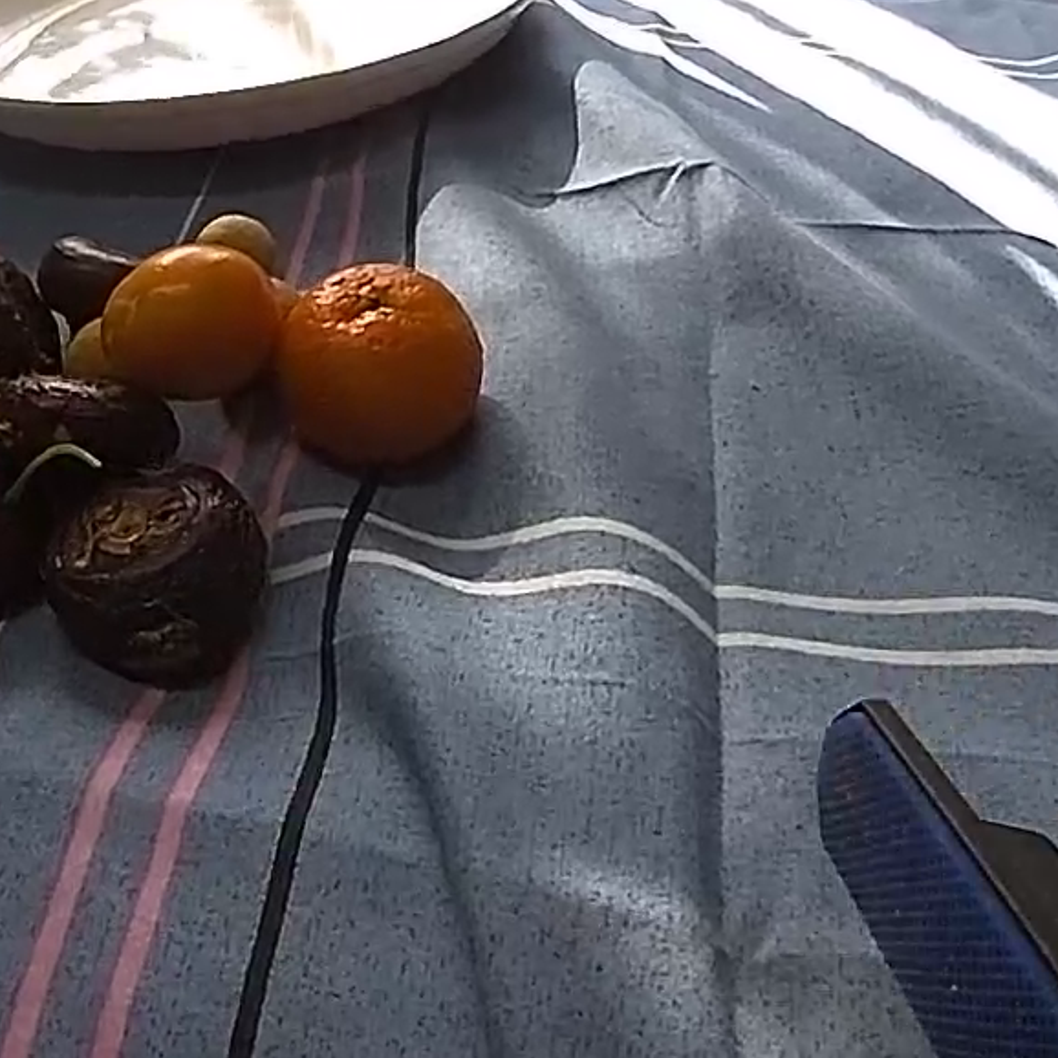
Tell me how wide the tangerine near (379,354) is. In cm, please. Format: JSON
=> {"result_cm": 4.4}
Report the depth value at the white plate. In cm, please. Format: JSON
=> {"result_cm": 46.9}
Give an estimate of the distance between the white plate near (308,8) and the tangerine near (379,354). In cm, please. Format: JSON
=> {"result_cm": 28.4}
